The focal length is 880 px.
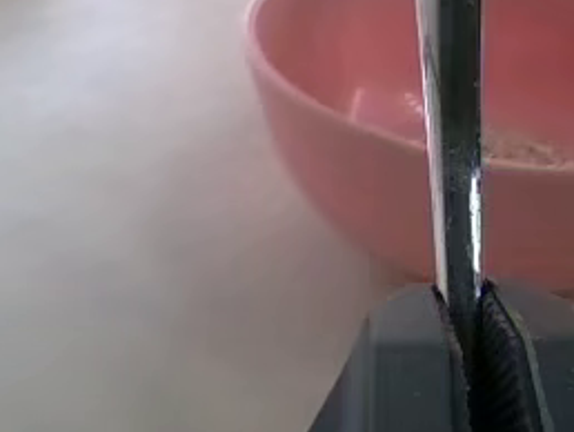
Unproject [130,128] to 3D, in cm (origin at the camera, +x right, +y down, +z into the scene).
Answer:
(-4.9, -2.8, 29.1)

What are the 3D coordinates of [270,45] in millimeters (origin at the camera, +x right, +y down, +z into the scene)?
(-4, -44, 232)

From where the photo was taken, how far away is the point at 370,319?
3.18 inches

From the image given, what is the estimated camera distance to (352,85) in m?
0.27

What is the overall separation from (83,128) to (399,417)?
239mm

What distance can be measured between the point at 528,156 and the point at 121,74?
14.7cm

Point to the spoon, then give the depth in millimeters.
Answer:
(439, 50), 91 millimeters

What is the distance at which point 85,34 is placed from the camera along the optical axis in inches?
13.89

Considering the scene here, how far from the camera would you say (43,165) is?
27.2 cm

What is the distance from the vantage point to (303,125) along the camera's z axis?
0.19 m

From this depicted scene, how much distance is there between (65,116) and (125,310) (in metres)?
0.10

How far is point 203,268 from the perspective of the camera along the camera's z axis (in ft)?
0.76

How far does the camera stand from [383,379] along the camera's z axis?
7.1 centimetres

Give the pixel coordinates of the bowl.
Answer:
[325,92]

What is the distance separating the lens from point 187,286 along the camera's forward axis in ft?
0.75

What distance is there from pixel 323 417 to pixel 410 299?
0.058ft
